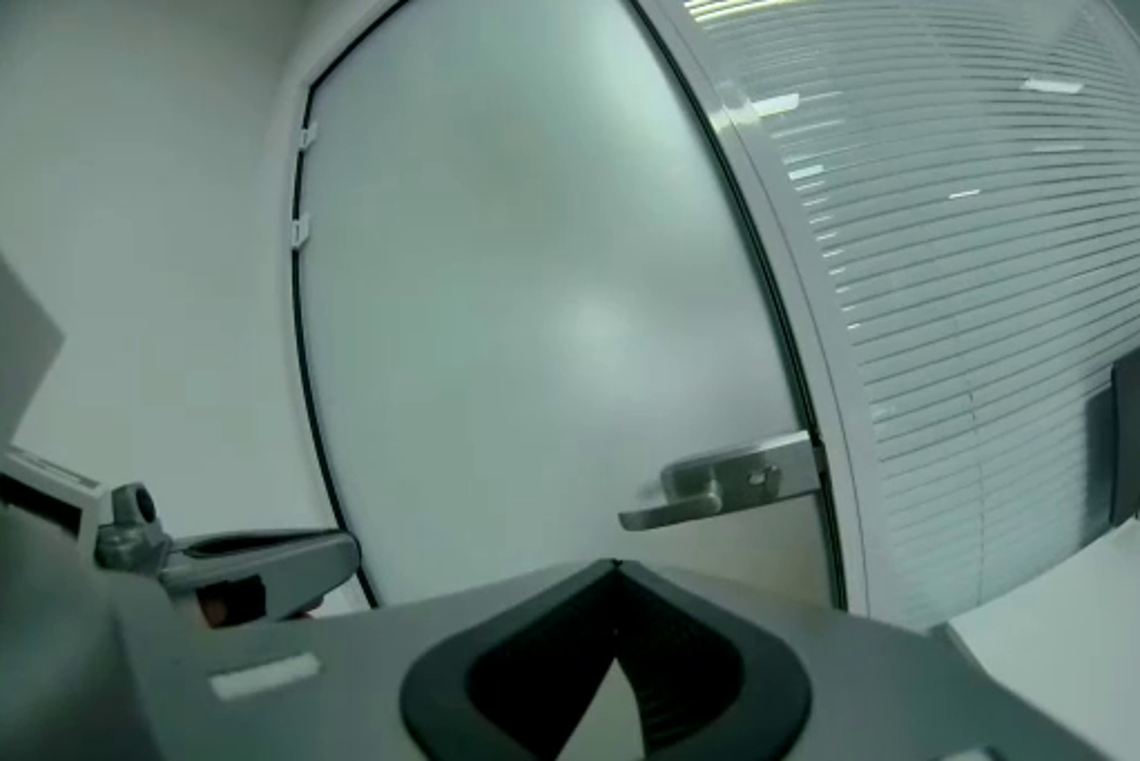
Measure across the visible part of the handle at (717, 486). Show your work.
Actual span ≈ 6.5 cm
Endpoints: (710, 455), (724, 513)
Apparent span = √((724 − 710)² + (513 − 455)²) = 60 px
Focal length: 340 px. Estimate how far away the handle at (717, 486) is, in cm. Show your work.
Distance = focal length × actual span / apparent span = 340 × 6.5 / 60 = 36.8 cm
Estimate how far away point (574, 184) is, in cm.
39.5
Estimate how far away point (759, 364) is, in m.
0.35
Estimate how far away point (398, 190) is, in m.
0.48
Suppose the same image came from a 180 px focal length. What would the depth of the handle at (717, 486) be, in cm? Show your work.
Distance = focal length × actual span / apparent span = 180 × 6.5 / 60 = 19.5 cm
